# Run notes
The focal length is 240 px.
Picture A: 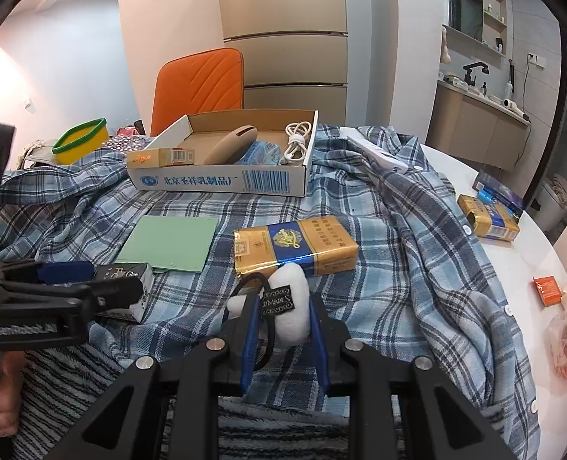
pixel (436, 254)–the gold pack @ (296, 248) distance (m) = 0.120
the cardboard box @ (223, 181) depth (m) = 0.253
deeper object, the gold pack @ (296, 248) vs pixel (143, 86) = pixel (143, 86)
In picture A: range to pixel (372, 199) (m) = 0.236
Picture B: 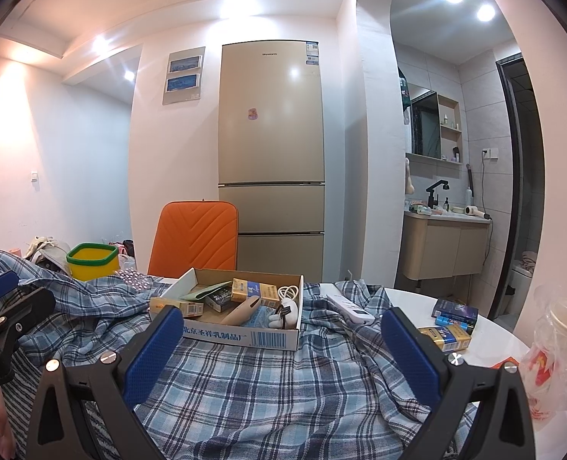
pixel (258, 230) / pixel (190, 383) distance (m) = 0.957
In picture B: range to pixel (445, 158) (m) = 1.551
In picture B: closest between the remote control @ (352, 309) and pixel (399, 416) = pixel (399, 416)
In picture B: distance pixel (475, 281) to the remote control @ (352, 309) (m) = 1.941
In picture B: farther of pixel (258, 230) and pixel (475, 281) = pixel (475, 281)
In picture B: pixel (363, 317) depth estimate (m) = 0.326
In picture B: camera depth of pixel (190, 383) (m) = 0.228
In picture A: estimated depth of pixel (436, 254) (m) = 0.167
